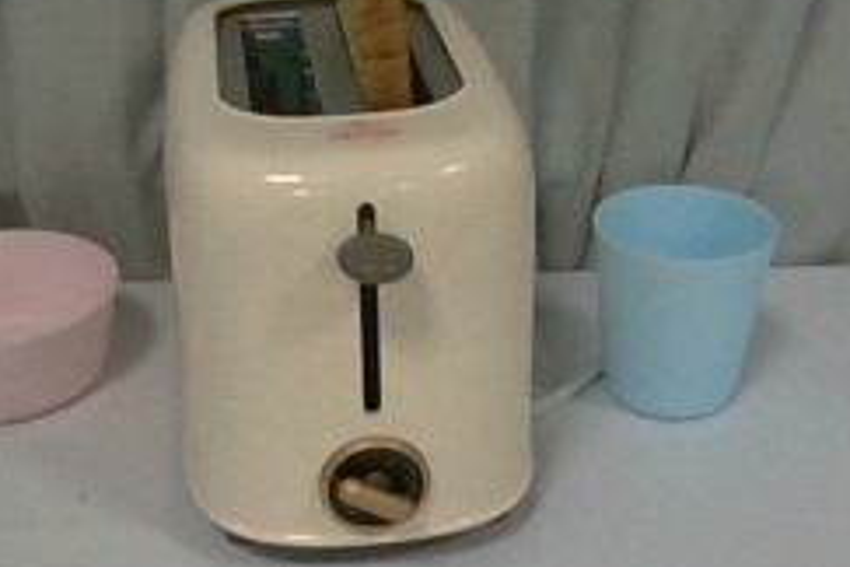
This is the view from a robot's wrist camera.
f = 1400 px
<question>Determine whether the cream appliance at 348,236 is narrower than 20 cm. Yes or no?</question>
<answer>yes</answer>
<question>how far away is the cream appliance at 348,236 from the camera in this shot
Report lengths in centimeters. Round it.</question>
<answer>approx. 45 cm</answer>
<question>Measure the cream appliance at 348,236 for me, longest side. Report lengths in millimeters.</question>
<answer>approx. 177 mm</answer>
